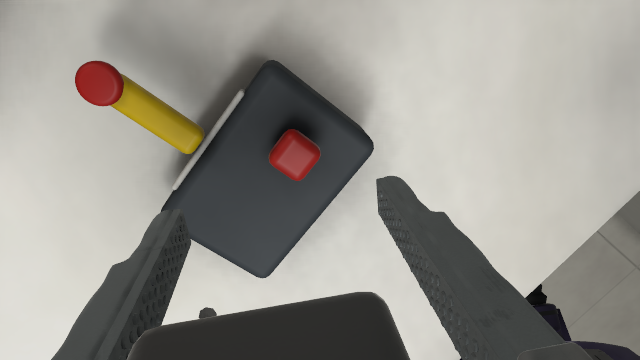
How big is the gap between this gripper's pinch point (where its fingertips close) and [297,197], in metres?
0.095

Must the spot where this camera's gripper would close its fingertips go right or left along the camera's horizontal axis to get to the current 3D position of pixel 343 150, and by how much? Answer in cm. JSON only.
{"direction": "right", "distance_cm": 3.1}

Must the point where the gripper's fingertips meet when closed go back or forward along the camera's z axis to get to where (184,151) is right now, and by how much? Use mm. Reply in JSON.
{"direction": "forward", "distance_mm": 63}

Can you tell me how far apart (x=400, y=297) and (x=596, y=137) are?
0.214 meters

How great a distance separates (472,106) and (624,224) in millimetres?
1499

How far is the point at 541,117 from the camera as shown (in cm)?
31.3

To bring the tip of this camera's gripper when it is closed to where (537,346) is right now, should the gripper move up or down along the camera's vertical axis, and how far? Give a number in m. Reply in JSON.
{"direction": "down", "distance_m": 0.019}

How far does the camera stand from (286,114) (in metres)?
0.241

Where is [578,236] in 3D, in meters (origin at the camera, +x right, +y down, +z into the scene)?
(0.235, 0.051, 0.358)

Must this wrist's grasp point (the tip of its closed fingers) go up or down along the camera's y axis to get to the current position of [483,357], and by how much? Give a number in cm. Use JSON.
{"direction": "down", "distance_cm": 2.4}

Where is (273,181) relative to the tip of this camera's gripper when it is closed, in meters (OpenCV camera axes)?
(-0.015, -0.012, 0.089)

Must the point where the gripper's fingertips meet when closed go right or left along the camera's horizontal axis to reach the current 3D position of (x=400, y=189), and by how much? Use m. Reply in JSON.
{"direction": "right", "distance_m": 0.047}

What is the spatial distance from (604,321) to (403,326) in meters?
1.662

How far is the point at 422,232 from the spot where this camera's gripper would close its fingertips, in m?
0.066

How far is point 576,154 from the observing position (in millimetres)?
327

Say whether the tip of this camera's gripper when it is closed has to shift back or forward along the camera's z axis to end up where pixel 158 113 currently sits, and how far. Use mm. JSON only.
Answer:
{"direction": "forward", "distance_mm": 53}

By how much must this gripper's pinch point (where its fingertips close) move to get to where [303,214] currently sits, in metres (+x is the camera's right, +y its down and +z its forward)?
(0.004, 0.010, 0.099)

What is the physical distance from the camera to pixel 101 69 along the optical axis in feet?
0.676

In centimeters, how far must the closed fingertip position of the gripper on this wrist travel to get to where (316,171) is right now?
9.2

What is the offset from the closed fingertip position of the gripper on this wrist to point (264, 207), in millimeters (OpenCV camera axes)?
(-21, 5, 95)
